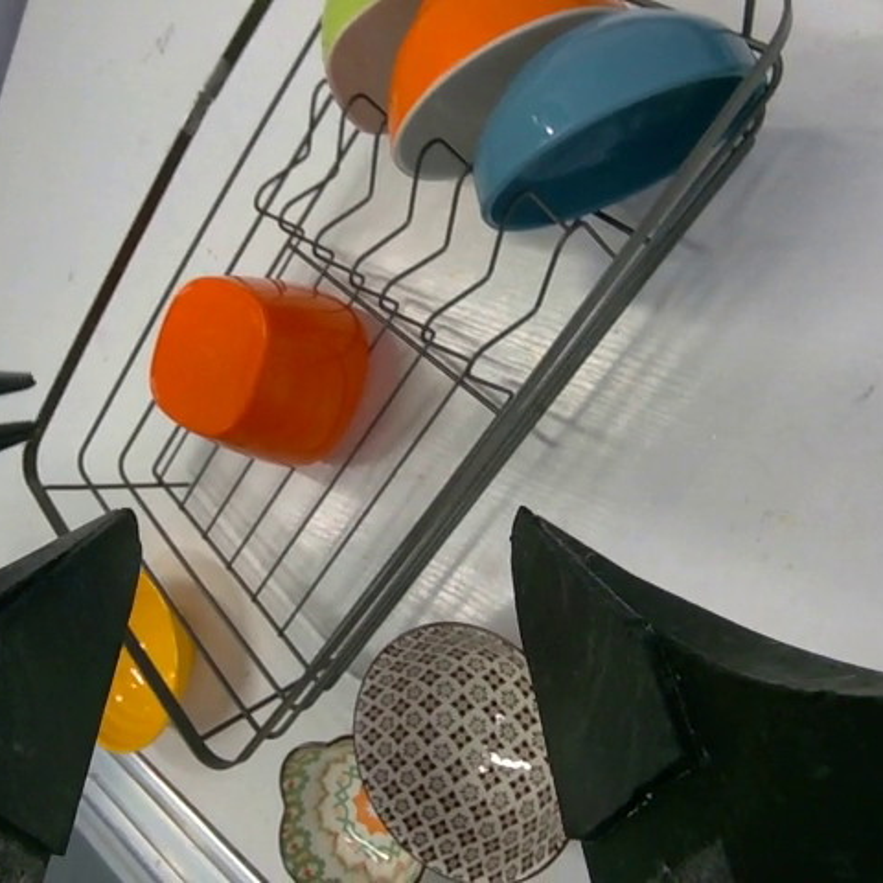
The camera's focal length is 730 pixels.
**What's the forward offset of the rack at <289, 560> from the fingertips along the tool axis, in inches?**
Looks like 6.3 inches.

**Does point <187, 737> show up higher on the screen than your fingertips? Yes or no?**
No.

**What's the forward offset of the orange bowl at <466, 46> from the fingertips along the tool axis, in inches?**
Looks like 8.5 inches.

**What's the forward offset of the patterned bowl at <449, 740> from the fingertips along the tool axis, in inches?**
Looks like 1.5 inches.

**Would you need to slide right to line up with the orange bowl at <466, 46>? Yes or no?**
Yes

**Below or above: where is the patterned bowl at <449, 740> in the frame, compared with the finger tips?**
The patterned bowl at <449, 740> appears below the finger tips in the frame.

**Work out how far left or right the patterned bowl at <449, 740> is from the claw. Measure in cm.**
Roughly 5.9 centimetres right for the patterned bowl at <449, 740>.

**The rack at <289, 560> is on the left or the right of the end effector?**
Left, that's it.

